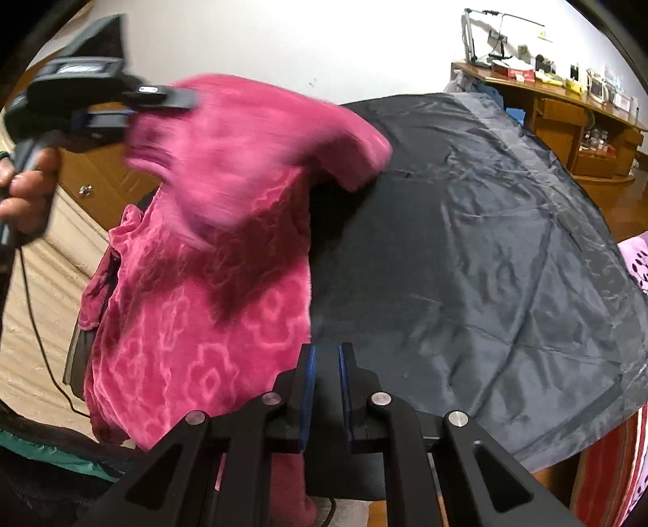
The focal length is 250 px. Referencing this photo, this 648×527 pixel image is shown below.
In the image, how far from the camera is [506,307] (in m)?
0.173

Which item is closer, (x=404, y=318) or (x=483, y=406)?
(x=483, y=406)

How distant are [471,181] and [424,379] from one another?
0.777 ft

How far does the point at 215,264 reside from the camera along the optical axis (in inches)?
11.12

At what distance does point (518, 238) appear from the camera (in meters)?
0.199

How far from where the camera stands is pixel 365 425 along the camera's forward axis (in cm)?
6.9

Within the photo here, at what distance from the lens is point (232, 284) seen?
0.852ft

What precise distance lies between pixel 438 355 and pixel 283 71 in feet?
5.541

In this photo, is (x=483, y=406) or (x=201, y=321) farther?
(x=201, y=321)

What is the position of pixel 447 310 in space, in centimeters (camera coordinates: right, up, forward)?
(10.2, -2.5, 19.1)

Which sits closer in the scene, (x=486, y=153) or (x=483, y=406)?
(x=483, y=406)

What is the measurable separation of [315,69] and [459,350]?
1662mm

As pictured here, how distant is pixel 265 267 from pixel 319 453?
18.7 cm

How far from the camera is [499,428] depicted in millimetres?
127

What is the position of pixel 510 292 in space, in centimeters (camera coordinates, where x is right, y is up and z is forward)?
(16.4, -1.0, 17.8)

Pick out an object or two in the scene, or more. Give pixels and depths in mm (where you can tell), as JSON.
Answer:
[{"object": "wooden desk", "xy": [567, 105]}, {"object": "black cloth", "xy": [485, 243], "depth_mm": 209}, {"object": "cable", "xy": [34, 324]}, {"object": "fuzzy pink garment", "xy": [226, 259], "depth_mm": 280}]

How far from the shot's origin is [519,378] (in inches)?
5.55

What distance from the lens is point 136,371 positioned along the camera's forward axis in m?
0.242
